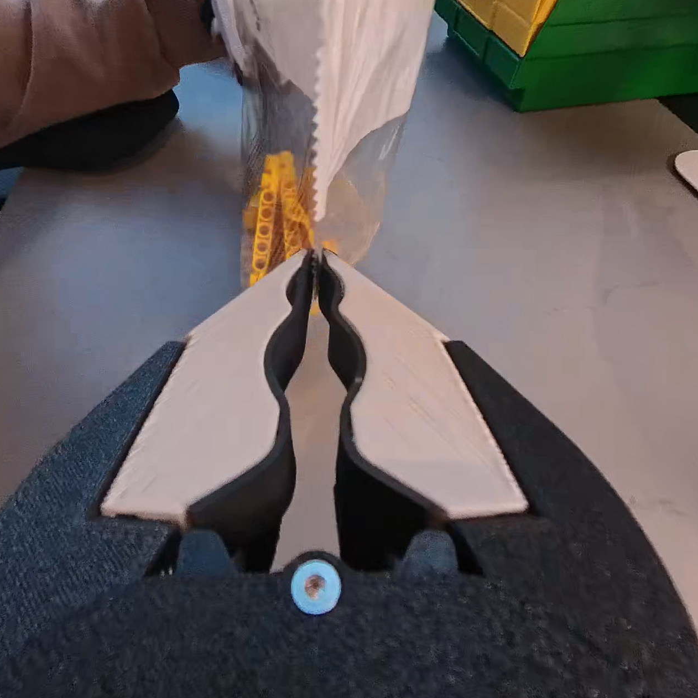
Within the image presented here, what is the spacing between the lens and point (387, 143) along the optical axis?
153 mm

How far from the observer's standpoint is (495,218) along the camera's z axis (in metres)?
0.322

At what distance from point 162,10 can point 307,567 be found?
38.3 cm

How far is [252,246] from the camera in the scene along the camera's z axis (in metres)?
0.162

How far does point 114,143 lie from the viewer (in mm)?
326

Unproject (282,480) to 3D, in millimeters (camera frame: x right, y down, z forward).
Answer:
(-11, 20, 74)

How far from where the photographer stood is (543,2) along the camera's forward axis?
12.50 inches

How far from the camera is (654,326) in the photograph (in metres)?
0.274

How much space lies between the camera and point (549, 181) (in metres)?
0.348

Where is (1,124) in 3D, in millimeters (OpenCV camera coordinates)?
(-271, -176, 311)

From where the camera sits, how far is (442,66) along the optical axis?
1.495 feet

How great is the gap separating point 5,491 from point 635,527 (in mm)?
243

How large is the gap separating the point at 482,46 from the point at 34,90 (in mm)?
389

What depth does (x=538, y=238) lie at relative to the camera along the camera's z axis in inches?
12.25

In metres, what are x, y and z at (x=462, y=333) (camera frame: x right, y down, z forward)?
(0.065, -0.012, 0.264)
